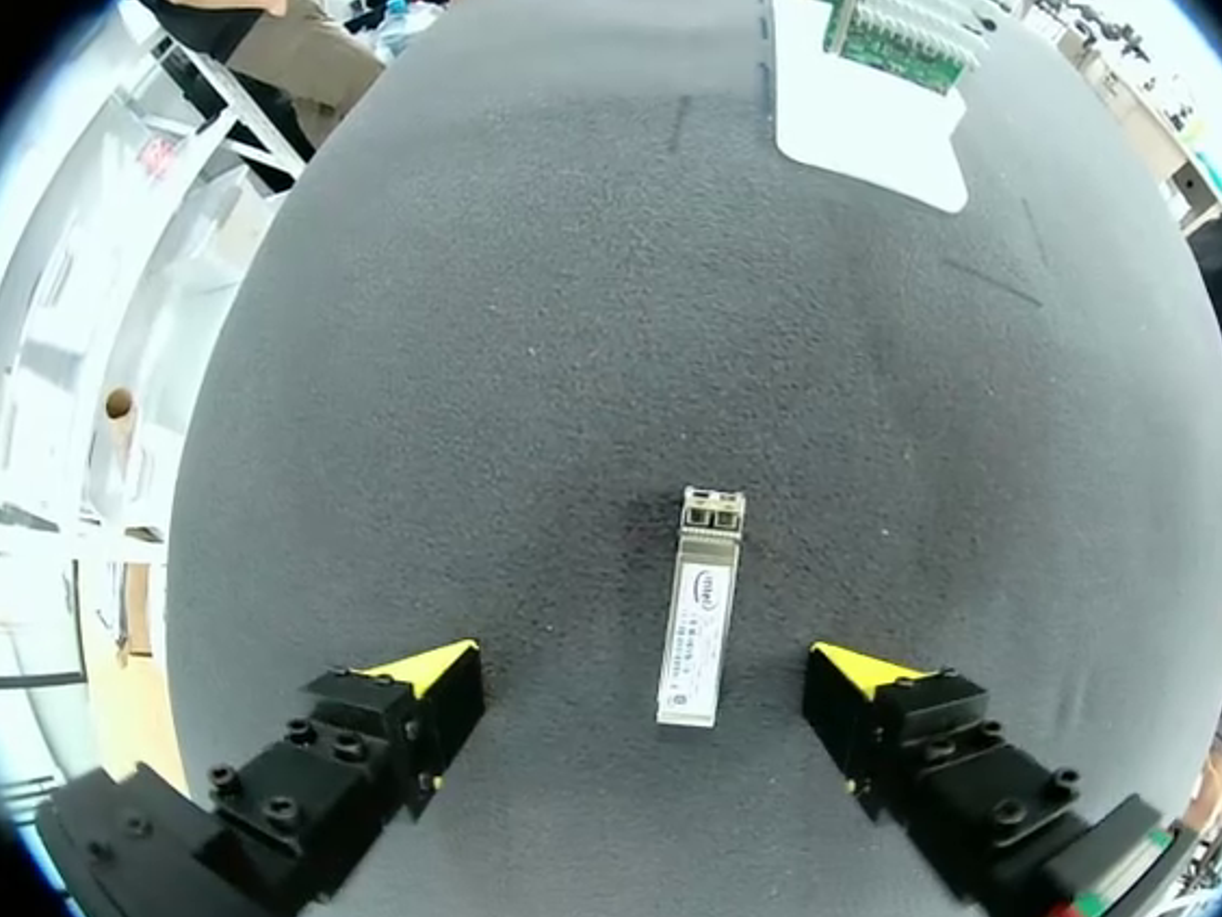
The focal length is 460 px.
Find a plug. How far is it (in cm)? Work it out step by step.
Location: (698, 603)
Endpoints: (670, 605), (730, 613)
Apparent size = √((730 - 670)² + (613 - 605)²) = 61 px
Physical size ≈ 1.4 cm
Distance from the camera = focal length × physical size / apparent size = 460 × 1.4 / 61 = 10.6 cm
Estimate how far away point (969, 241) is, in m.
0.123
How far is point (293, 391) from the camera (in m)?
0.119
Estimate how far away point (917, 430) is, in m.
0.113
